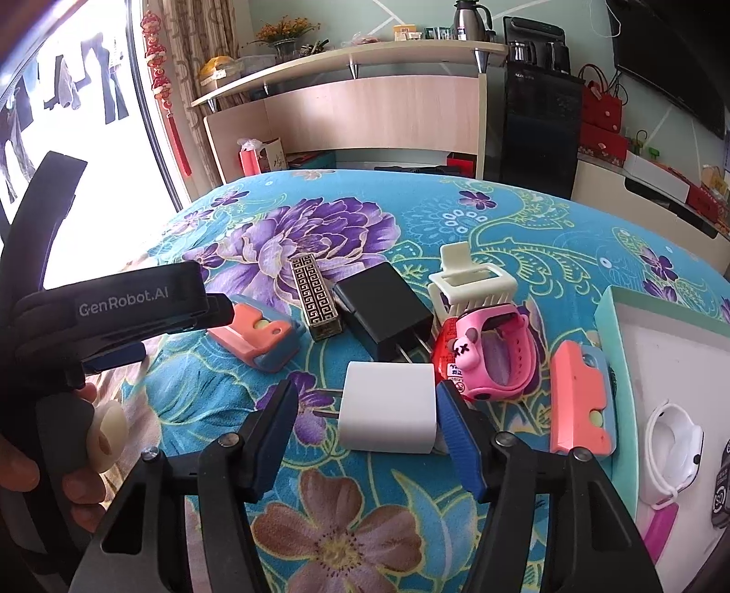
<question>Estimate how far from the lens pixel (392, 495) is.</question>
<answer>approx. 4.2 in</answer>
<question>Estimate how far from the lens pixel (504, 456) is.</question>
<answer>approx. 2.5 in</answer>
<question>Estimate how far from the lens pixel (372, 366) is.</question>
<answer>approx. 5.2 in</answer>
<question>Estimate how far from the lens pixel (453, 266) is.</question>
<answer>approx. 7.1 in</answer>
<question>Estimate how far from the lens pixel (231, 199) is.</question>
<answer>approx. 15.1 in</answer>
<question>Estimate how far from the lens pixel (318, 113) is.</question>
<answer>approx. 47.9 in</answer>
